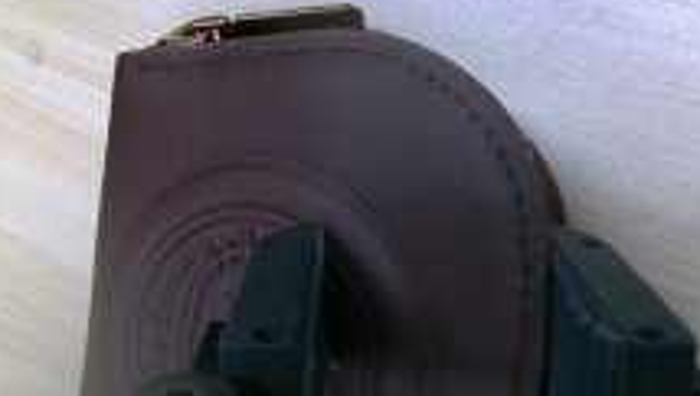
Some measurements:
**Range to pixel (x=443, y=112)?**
89 mm

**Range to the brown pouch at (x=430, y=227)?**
89 mm

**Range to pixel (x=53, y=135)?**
165 mm

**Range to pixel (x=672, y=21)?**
114 mm

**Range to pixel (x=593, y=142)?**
119 mm

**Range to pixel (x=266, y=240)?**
93 mm

